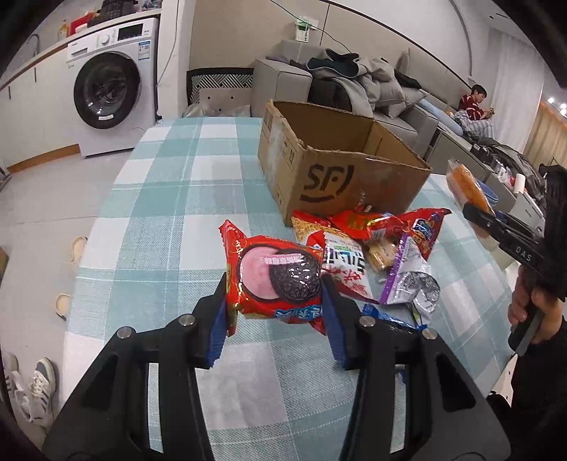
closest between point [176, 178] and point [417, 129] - Point [176, 178]
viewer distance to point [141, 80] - 97.0 centimeters
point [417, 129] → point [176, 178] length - 207.2 centimeters
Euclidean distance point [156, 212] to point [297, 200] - 20.2 centimeters
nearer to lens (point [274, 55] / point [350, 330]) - Point [350, 330]
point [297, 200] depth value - 26.9 centimeters
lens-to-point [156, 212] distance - 28.2 centimeters
